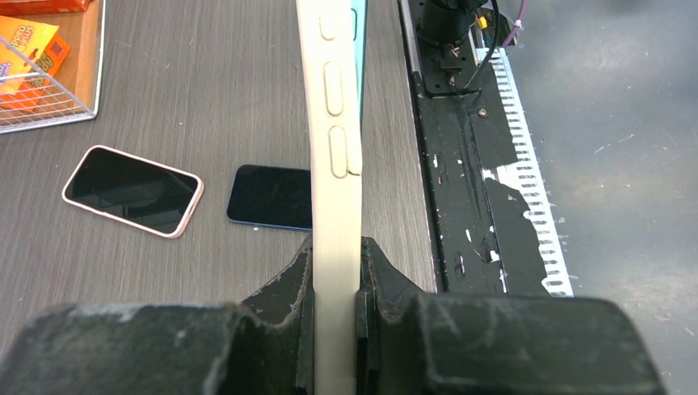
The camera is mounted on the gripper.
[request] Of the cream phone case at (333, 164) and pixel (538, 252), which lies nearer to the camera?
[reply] cream phone case at (333, 164)
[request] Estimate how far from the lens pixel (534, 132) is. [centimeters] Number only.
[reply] 43.0
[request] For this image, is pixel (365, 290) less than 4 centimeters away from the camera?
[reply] no
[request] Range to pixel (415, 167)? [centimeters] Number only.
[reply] 41.9
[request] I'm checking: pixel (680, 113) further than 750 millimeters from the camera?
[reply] no
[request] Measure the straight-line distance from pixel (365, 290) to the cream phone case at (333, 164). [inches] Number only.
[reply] 1.3
